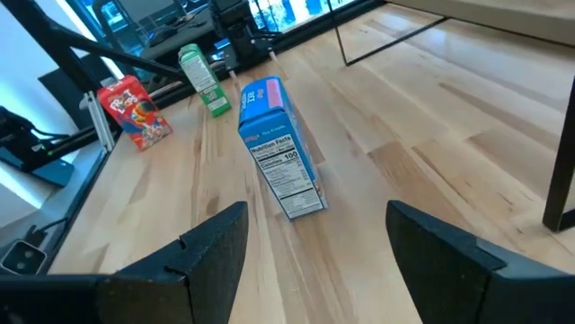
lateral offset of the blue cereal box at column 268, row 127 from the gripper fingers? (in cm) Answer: left 3.0 cm
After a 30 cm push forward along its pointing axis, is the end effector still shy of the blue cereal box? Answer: no
